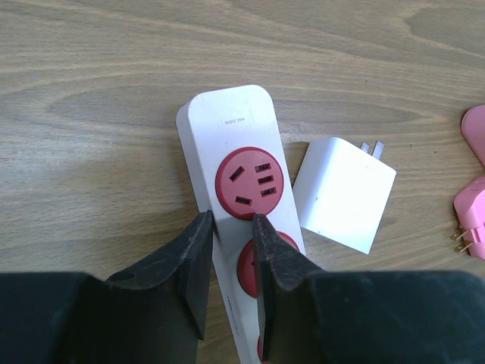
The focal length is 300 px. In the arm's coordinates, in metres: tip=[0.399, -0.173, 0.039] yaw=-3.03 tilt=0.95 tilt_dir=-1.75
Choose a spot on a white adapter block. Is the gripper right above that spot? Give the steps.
White adapter block: pixel (342, 186)
Spot straight below the gripper: (233, 218)
Offset right in the image ≈ 0.065 m
Offset up in the image ≈ 0.016 m
Image right, in the arm's axes = (cos(yaw), sin(yaw)) = (cos(-3.03), sin(-3.03)) = (-0.994, -0.111)
Image up, in the arm's axes = (-sin(yaw), cos(yaw)) = (0.111, -0.994)
Move = offset right * image right + offset up * image up = 0.065 * (-0.994, -0.111) + 0.016 * (0.111, -0.994) = (-0.063, -0.023) m
Goal = tip + move = (0.399, -0.173) + (-0.063, -0.023) = (0.336, -0.196) m
Length of the move = sqrt((-0.063)^2 + (-0.023)^2) = 0.067 m
Lined up (within 0.02 m)? 0.067 >= 0.02, so no
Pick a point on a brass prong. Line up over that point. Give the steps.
Brass prong: pixel (460, 233)
Spot straight below the gripper: (233, 218)
Offset right in the image ≈ 0.216 m
Offset up in the image ≈ -0.025 m
Image right, in the arm's axes = (cos(yaw), sin(yaw)) = (cos(-3.03), sin(-3.03)) = (-0.994, -0.111)
Image up, in the arm's axes = (-sin(yaw), cos(yaw)) = (0.111, -0.994)
Move = offset right * image right + offset up * image up = 0.216 * (-0.994, -0.111) + (-0.025) * (0.111, -0.994) = (-0.217, 0.001) m
Goal = tip + move = (0.399, -0.173) + (-0.217, 0.001) = (0.182, -0.172) m
Length of the move = sqrt((-0.217)^2 + 0.001^2) = 0.217 m
Lined up before moving (within 0.02 m)? 0.217 >= 0.02, so no
